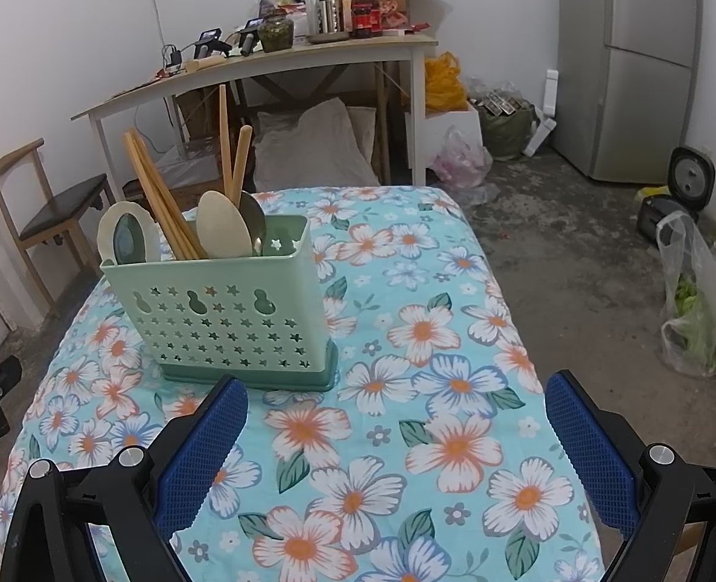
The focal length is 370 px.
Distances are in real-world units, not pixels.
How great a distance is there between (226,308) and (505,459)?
0.233 metres

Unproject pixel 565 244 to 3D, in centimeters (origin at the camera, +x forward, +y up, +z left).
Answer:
(122.5, 17.2, -77.3)

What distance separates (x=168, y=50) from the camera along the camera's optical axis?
1277mm

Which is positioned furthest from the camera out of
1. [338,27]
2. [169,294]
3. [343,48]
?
[338,27]

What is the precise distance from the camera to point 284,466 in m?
0.256

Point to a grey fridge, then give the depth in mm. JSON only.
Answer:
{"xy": [630, 37], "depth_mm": 1023}

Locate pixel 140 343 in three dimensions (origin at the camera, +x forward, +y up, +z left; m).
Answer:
(0.351, -0.058, 0.236)

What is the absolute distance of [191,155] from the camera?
3.999 feet

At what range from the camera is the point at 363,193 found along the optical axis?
52.6 cm

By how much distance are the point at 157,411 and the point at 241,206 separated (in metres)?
0.202

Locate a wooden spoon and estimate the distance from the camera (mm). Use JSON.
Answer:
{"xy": [223, 230], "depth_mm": 228}

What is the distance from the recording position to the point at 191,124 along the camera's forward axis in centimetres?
157.1

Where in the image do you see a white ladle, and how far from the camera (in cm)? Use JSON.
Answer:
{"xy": [107, 229], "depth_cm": 26.9}

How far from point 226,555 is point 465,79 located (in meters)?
2.178

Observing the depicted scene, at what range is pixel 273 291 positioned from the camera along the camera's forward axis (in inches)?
9.75

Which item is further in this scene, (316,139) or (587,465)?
(316,139)

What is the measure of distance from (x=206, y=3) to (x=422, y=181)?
1901 mm

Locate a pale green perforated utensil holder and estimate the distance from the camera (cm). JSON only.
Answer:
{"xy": [220, 311], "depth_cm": 26.7}

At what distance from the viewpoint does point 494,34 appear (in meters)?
1.597

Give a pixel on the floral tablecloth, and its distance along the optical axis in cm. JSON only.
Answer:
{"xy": [419, 423], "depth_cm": 27.0}

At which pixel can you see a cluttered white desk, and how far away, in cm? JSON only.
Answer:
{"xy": [268, 61], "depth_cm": 79.7}

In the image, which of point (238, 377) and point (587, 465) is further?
point (238, 377)

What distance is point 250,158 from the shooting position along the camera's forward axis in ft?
4.269
